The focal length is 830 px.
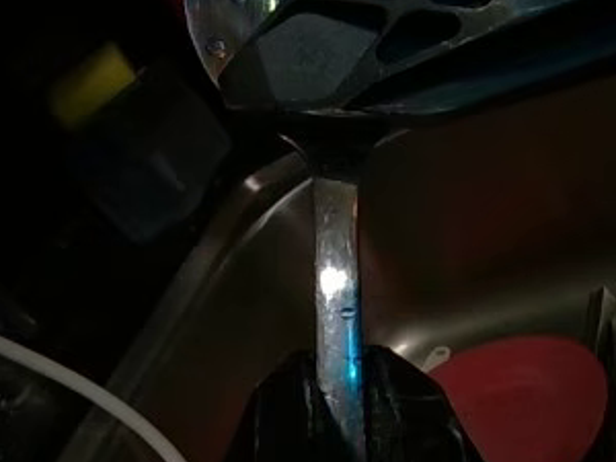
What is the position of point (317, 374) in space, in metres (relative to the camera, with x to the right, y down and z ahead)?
(0.001, 0.017, 0.097)

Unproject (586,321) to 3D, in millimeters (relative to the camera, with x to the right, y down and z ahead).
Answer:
(206, 67, 611)

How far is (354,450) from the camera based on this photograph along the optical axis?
89 mm

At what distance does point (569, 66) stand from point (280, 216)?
22.61 inches

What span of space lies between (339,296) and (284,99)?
0.025 meters

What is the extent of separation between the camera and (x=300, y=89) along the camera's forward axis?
102 mm

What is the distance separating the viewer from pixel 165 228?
70.3cm

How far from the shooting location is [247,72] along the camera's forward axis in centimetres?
10.7

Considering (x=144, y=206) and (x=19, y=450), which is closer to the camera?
(x=19, y=450)

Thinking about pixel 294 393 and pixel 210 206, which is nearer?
pixel 294 393

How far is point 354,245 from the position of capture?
107 mm

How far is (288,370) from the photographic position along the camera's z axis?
0.097m

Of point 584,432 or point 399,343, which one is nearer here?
point 584,432

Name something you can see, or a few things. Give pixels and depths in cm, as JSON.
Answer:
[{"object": "handle", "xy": [329, 270], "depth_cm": 10.5}]

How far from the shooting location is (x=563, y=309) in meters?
0.632

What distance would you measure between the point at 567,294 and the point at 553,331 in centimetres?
3.0

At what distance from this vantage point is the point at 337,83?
99 millimetres
